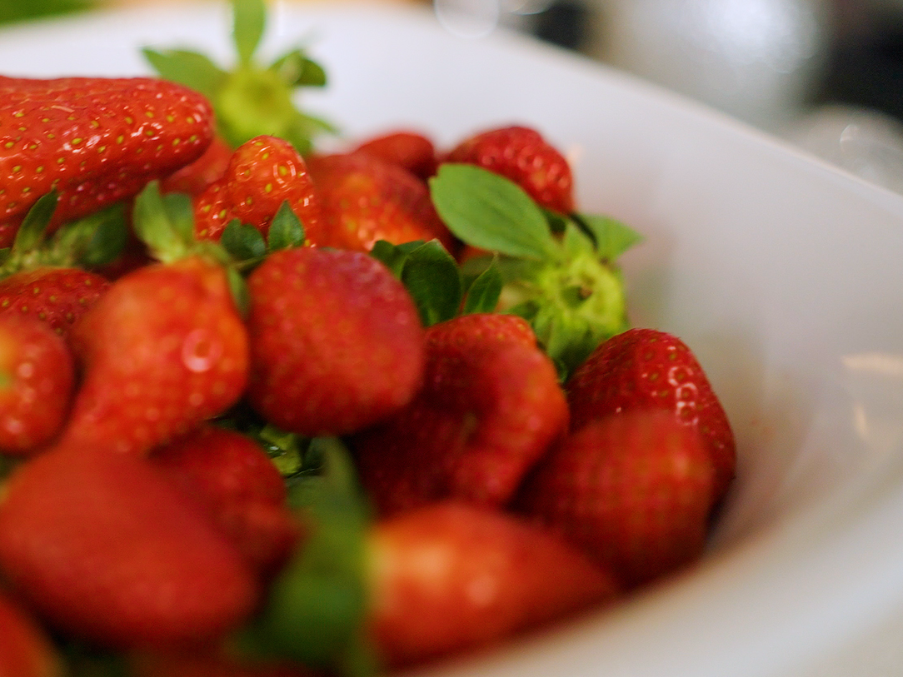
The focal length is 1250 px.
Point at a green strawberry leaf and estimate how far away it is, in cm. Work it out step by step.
Pixel: (491, 213)
Edge pixels: (432, 176), (560, 255)
Apparent size = √((560 − 432)² + (255 − 176)²) = 150 px
Physical size ≈ 2.4 cm
Depth = focal length × physical size / apparent size = 1250 × 2.4 / 150 = 20.0 cm
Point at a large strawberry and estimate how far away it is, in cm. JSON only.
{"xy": [12, 159], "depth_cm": 18.0}
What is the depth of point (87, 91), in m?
0.188
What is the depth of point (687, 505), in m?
0.148
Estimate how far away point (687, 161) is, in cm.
22.8
